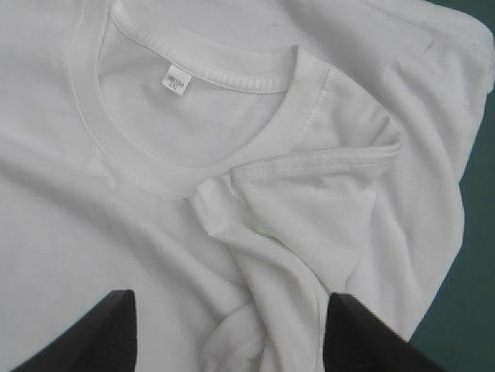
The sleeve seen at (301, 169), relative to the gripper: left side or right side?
right
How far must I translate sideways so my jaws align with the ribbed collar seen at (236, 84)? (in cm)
right 0.5 centimeters
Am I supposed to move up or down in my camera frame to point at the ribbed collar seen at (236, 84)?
up
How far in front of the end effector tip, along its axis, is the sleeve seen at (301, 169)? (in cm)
16.3 centimeters
